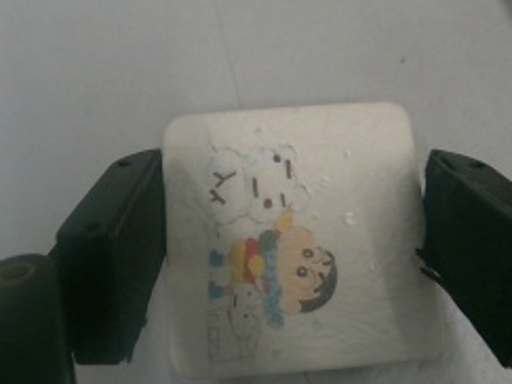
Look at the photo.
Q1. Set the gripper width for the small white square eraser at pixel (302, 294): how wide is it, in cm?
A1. I'd say 4.9 cm.

